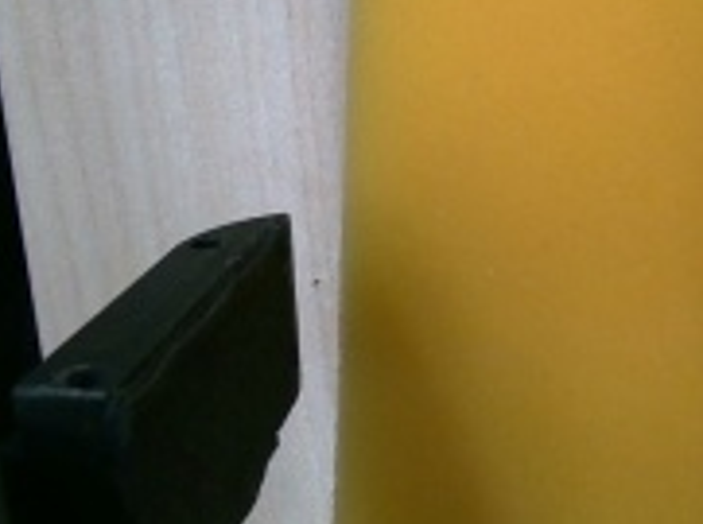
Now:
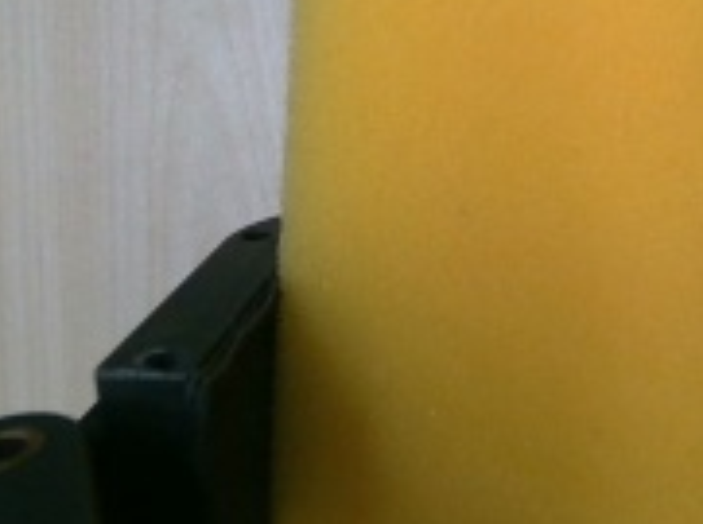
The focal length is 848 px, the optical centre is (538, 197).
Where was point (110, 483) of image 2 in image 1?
on the gripper
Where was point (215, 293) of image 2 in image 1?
on the gripper
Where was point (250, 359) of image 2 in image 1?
on the gripper
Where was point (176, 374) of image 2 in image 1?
on the gripper
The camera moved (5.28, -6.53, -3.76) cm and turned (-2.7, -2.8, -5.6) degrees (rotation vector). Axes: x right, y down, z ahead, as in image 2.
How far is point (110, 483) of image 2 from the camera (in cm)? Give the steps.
Same point in image 1: it moves with the camera, so can't triangulate
Estimated depth ≈ 6.5 cm
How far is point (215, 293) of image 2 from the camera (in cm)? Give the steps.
Same point in image 1: it moves with the camera, so can't triangulate
Estimated depth ≈ 7.5 cm
